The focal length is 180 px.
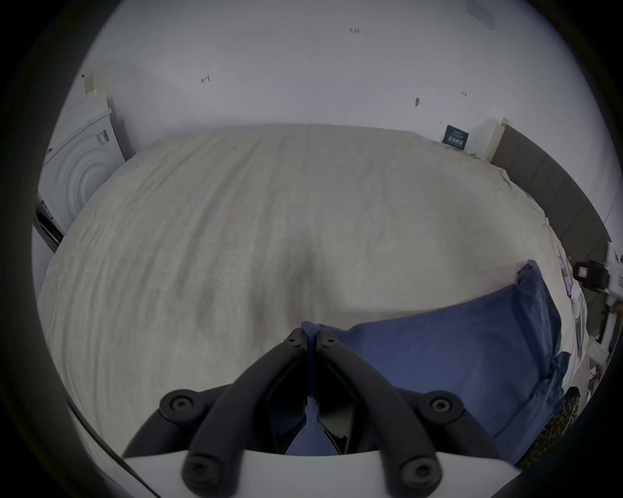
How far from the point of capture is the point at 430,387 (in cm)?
13.3

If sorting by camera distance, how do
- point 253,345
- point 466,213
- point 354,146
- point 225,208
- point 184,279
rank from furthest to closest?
point 354,146
point 466,213
point 225,208
point 184,279
point 253,345

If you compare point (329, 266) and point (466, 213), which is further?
point (466, 213)

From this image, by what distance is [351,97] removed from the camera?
61.6 cm

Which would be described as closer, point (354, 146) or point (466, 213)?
point (466, 213)

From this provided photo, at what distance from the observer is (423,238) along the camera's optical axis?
0.851 feet

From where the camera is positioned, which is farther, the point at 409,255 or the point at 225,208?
the point at 225,208

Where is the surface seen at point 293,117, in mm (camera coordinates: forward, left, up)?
(694, 86, 601)

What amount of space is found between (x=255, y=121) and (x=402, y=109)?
69.6 cm

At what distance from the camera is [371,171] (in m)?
0.376

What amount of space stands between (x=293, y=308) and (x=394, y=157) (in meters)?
0.491

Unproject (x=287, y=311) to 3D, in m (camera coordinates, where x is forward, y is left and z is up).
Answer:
(0.188, 0.026, -0.066)

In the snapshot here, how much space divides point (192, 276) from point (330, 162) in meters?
0.357

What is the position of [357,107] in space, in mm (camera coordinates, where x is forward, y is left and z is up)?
(652, -202, 641)

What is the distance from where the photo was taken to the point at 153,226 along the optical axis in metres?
0.255

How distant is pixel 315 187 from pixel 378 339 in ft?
0.870

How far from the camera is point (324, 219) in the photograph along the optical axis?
0.271 meters

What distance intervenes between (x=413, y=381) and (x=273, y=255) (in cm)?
22.1

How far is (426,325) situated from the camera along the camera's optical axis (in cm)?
17.5

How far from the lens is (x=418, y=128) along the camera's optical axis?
0.694 metres

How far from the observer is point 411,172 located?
0.399 meters

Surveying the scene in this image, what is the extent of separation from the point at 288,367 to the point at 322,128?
73.7 centimetres

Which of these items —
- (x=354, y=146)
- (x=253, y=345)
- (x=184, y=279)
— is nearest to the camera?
(x=253, y=345)
